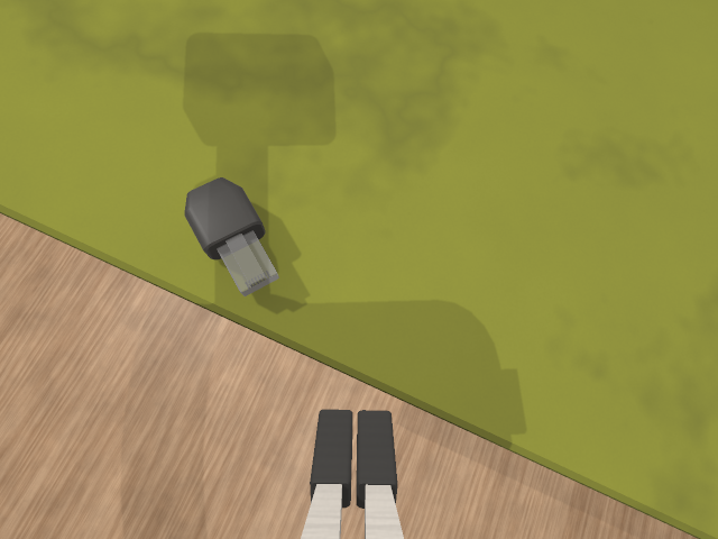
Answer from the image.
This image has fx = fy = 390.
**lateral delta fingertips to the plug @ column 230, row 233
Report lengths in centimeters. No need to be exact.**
4 cm left.

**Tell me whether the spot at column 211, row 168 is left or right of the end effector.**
Left.

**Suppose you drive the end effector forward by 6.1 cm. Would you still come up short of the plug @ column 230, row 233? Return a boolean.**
False

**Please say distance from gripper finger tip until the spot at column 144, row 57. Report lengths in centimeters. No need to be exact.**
14 cm.

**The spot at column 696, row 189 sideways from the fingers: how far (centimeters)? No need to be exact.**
13 cm right.

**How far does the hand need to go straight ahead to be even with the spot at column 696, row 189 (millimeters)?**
77 mm.

